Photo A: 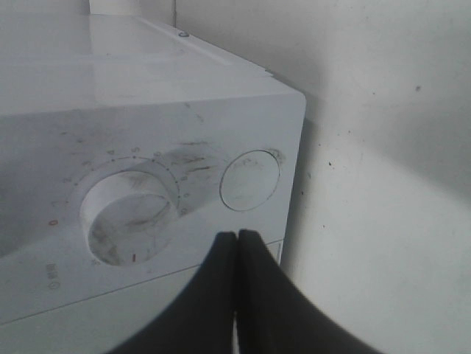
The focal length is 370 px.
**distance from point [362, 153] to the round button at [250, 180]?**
roughly 57 millimetres

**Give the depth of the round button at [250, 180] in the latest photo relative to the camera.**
roughly 191 millimetres

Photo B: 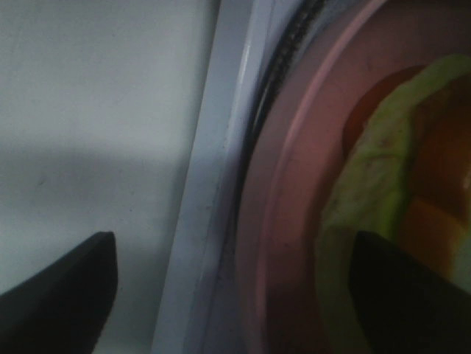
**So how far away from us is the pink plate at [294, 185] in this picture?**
roughly 131 millimetres

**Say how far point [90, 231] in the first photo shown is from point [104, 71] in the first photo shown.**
roughly 83 millimetres

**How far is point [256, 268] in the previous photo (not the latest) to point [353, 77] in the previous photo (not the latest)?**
roughly 123 millimetres

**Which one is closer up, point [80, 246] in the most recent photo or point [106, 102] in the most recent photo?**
point [80, 246] in the most recent photo

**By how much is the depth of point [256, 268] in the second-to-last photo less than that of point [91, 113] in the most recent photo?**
67 millimetres

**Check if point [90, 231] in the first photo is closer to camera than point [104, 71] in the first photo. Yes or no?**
yes

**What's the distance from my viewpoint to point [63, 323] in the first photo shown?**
roughly 175 millimetres

